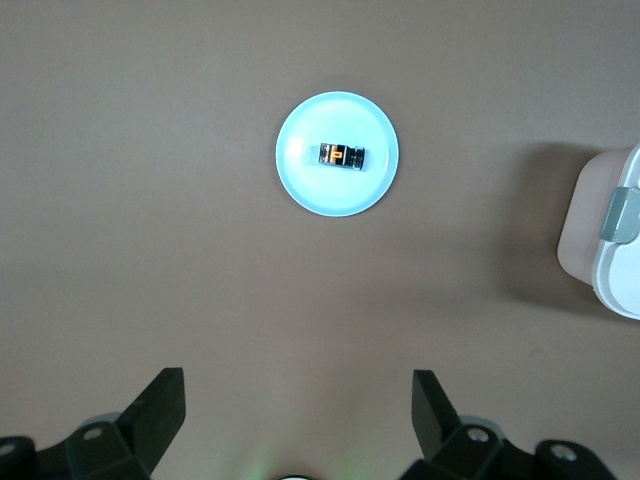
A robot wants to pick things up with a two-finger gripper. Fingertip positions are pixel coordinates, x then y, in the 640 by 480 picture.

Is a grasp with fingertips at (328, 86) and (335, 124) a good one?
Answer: Yes

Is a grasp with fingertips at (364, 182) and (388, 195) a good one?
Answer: Yes

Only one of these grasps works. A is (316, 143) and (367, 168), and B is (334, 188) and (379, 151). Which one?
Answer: A

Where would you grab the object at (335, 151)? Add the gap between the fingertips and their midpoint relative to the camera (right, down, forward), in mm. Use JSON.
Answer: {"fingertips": [[339, 174], [343, 140]], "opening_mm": 51, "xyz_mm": [28, -133, 594]}

